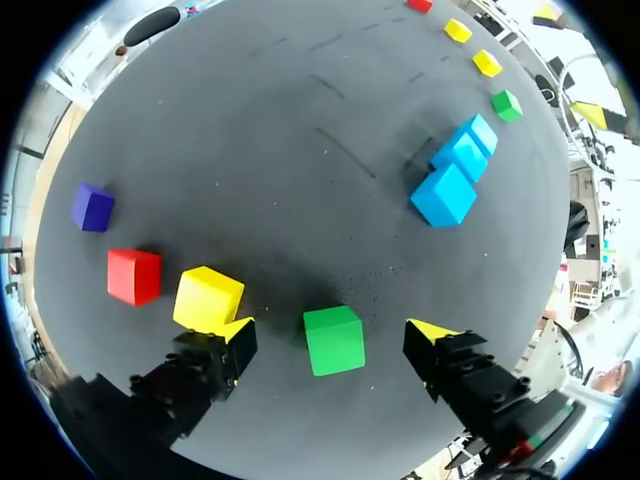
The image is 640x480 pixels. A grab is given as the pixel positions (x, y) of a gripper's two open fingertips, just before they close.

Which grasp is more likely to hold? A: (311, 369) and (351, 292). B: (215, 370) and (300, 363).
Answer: A

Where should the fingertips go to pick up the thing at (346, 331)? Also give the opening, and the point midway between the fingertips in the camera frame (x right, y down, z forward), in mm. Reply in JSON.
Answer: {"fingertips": [[288, 340], [369, 325]], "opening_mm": 52, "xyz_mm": [0, 55, 122]}

